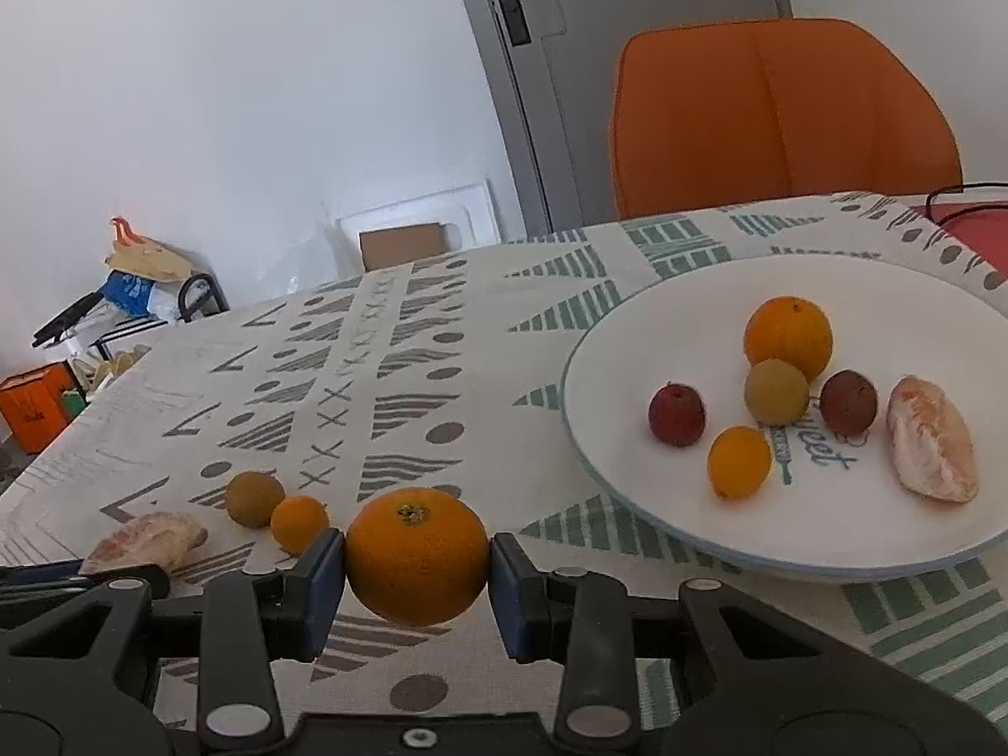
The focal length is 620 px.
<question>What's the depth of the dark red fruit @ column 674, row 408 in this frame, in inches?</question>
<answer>8.9 inches</answer>
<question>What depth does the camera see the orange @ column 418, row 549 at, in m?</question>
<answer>0.123 metres</answer>
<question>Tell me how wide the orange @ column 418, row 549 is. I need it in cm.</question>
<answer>3.0 centimetres</answer>
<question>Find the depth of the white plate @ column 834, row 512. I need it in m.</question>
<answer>0.176 metres</answer>
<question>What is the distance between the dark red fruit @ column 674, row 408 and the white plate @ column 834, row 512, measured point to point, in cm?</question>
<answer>7.6 centimetres</answer>
